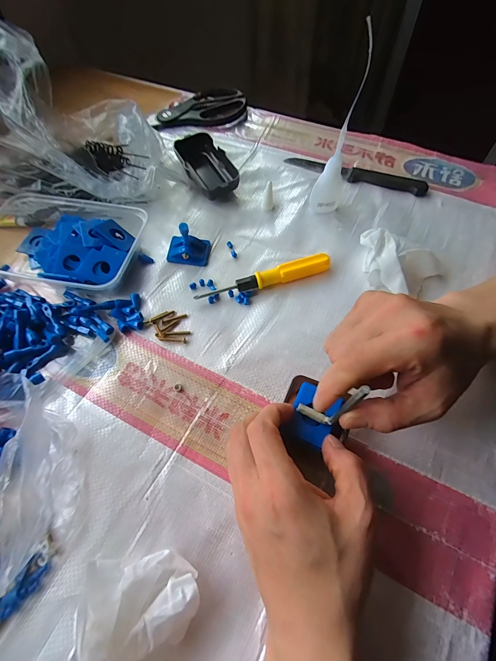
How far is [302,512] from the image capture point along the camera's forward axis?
0.18 meters

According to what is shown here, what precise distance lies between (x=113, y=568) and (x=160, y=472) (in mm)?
67

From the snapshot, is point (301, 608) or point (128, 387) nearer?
point (301, 608)

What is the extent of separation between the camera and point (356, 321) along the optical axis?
218 millimetres

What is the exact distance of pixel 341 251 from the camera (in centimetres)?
35.5

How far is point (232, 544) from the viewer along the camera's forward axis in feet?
0.76

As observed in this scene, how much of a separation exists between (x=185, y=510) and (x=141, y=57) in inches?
77.32

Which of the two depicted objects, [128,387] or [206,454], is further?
[128,387]

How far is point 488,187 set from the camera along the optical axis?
0.40 m

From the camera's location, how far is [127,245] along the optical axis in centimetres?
34.7

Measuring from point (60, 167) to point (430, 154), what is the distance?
0.47 metres

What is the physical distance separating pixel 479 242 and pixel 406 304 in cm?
24.7

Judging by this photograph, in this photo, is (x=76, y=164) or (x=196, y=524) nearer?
(x=196, y=524)

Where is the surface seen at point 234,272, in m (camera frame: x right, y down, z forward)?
(-0.015, -0.064, 0.351)

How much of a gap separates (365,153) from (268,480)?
1.421ft

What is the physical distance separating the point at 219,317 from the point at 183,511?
0.17 m

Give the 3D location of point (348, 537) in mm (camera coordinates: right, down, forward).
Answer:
(58, 118, 183)

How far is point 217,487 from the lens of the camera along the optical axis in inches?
9.92

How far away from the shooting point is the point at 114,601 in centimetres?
19.8

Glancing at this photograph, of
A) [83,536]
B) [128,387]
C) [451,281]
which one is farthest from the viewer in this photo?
[451,281]

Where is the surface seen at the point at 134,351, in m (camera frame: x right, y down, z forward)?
(-0.111, 0.020, 0.310)

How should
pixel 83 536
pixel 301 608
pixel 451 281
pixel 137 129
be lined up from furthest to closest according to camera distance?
pixel 137 129 > pixel 451 281 > pixel 83 536 > pixel 301 608

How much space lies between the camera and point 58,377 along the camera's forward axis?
0.993 feet
